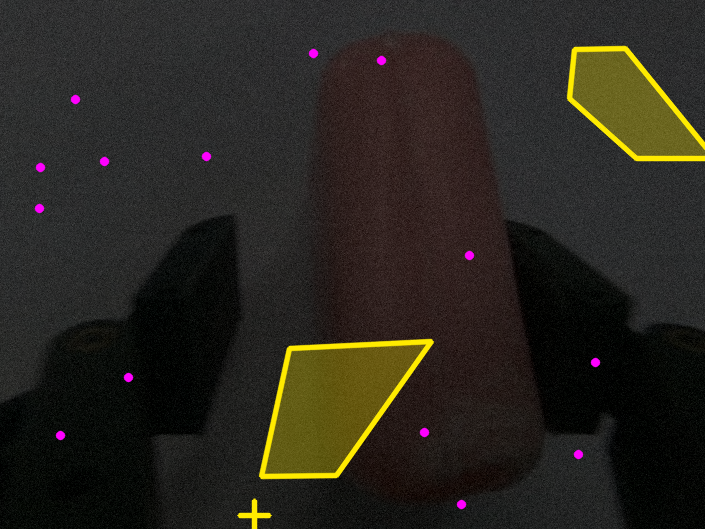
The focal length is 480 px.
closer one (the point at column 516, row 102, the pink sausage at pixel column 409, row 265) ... The pink sausage at pixel column 409, row 265.
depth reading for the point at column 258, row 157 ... 5.3 inches.
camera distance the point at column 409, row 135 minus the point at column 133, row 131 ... -2.1 inches.
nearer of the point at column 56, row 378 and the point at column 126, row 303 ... The point at column 56, row 378.
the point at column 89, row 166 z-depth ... 5.0 inches.
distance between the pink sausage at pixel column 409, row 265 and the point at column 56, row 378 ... 2.0 inches.
